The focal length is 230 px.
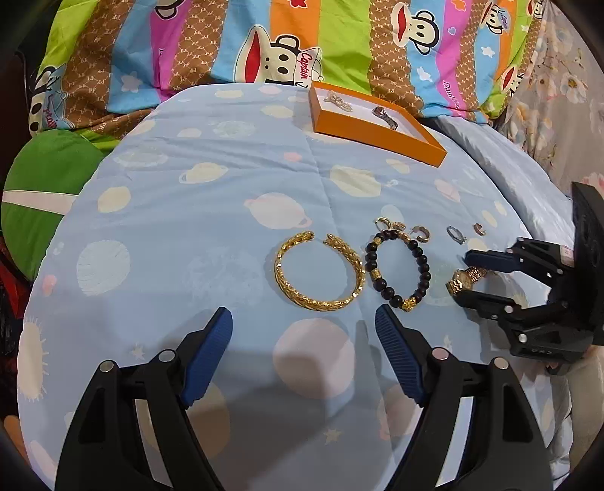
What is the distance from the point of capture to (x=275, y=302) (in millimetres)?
133

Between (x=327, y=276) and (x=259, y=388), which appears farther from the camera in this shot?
(x=327, y=276)

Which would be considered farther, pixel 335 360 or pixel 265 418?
pixel 335 360

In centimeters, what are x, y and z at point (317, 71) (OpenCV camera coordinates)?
(3.8, -43.2, 45.8)

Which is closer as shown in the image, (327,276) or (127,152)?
(327,276)

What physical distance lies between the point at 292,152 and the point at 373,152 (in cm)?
11.2

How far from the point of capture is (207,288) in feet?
0.422

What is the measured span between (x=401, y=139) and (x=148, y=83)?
578 millimetres

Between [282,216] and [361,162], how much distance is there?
13.4 centimetres

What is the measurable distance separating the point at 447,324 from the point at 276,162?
208mm

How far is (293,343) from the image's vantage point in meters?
0.120

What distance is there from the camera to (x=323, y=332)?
12.7cm

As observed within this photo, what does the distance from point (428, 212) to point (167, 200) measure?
0.819 ft

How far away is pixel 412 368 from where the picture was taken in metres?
0.070

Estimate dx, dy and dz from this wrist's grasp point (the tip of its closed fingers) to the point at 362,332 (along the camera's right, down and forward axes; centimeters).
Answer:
(3.7, 1.8, 0.0)

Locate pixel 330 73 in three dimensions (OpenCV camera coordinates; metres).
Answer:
(0.071, -0.432, 0.464)

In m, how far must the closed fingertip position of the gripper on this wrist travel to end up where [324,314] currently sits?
0.016

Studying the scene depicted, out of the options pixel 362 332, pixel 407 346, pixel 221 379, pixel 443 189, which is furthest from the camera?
pixel 443 189

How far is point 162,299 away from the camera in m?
0.117

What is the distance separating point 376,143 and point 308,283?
0.766 feet

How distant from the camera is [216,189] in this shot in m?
0.180

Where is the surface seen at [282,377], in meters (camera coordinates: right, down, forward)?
(-0.010, 0.069, 0.108)

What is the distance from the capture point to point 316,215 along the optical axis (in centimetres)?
18.3

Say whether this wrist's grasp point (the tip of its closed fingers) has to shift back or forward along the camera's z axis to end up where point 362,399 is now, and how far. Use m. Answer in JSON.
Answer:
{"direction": "back", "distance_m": 0.025}

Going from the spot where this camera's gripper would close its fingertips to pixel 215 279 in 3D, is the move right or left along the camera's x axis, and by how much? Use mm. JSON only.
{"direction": "left", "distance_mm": 52}

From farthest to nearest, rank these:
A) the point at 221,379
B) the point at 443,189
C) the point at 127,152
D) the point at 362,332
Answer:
the point at 443,189 → the point at 127,152 → the point at 362,332 → the point at 221,379

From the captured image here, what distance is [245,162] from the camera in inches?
8.23
